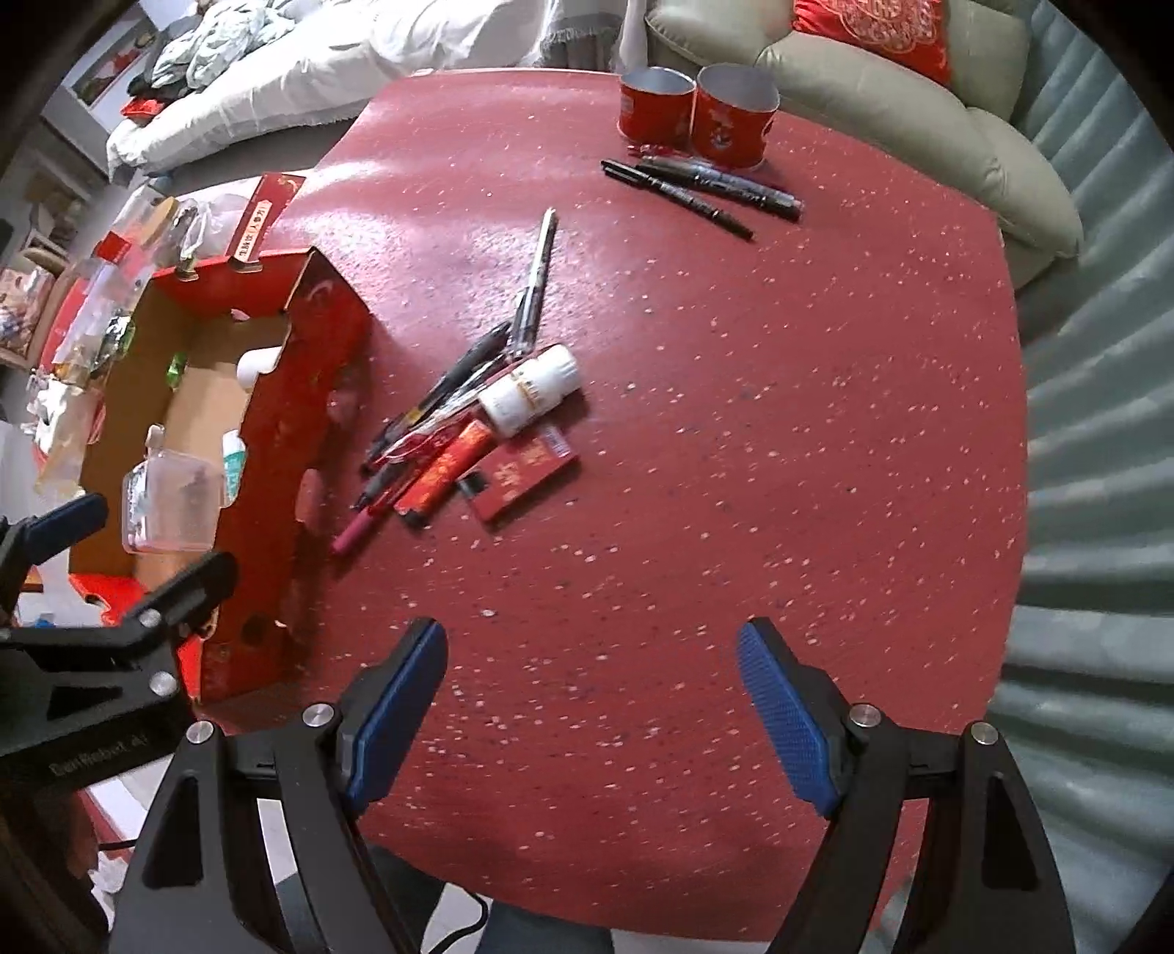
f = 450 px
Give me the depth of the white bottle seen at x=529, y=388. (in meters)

That's 0.25 meters.

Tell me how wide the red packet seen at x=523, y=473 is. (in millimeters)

Best guess: 36 millimeters.

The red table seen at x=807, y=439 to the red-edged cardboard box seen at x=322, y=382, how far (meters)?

Best guess: 0.33 meters.

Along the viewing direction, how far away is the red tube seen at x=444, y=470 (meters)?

It's roughly 0.26 meters from the lens.

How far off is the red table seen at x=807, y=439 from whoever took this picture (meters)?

Roughly 0.27 meters from the viewpoint.

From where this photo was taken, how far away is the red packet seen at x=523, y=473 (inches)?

The depth is 10 inches.

